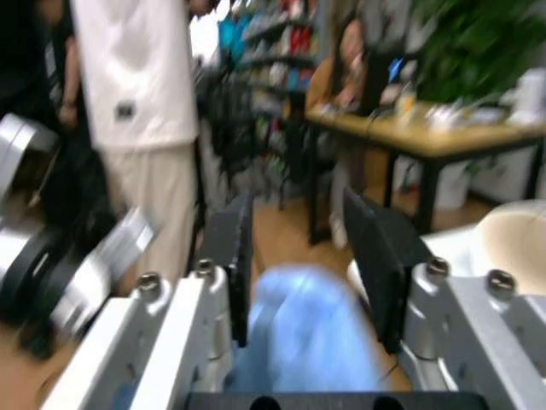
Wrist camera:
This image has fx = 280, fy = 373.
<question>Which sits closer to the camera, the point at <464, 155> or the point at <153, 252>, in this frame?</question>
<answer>the point at <153, 252></answer>
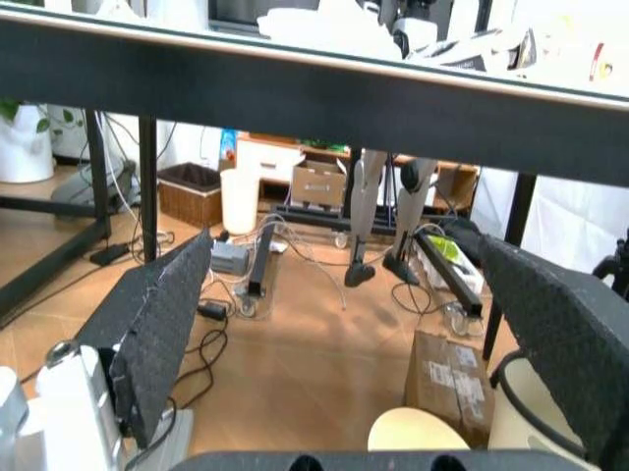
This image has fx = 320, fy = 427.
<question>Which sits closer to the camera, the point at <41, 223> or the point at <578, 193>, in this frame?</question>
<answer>the point at <578, 193></answer>
